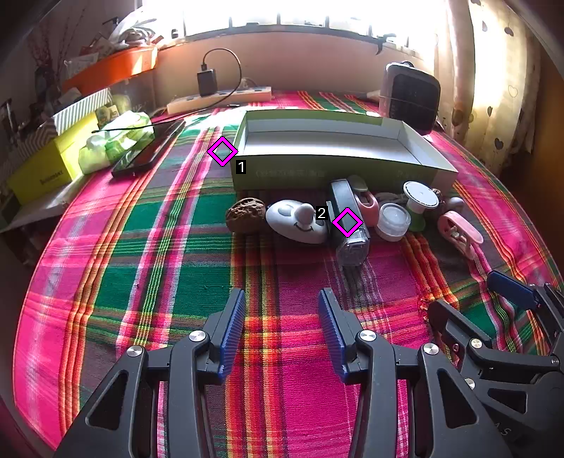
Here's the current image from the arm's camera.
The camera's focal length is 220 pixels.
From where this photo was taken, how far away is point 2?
13.4 cm.
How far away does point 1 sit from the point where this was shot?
25.0 cm.
